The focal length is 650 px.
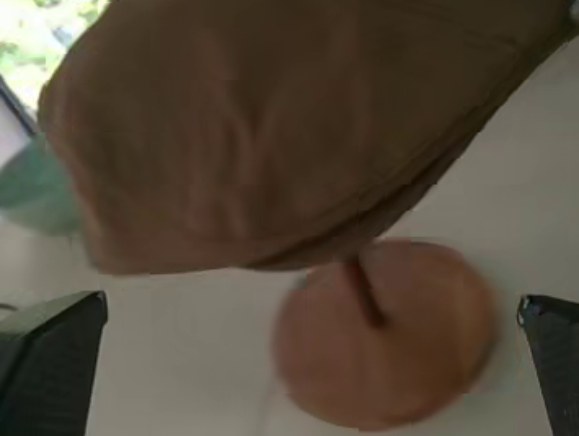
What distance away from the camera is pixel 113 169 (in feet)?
0.703

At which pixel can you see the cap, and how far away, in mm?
[304, 69], 197 mm

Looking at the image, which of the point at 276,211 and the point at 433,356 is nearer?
the point at 276,211

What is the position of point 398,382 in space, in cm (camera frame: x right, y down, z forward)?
(6.0, 9.0, 34.9)

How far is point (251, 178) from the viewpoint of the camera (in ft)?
0.645

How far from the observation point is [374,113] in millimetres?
187

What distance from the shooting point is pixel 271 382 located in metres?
0.398

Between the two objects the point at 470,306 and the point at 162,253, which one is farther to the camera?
the point at 470,306

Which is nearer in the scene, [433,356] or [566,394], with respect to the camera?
[566,394]

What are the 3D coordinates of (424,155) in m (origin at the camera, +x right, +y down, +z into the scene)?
(0.038, -0.017, 0.183)

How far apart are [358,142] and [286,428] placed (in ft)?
0.768

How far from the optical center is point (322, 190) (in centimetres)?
18.9

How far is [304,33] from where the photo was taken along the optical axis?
0.201 metres

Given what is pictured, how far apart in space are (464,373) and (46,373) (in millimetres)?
300

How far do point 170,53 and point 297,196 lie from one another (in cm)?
6.6

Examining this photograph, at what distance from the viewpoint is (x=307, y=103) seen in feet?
0.638

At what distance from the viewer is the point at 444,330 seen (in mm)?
364

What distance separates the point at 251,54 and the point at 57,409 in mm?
147
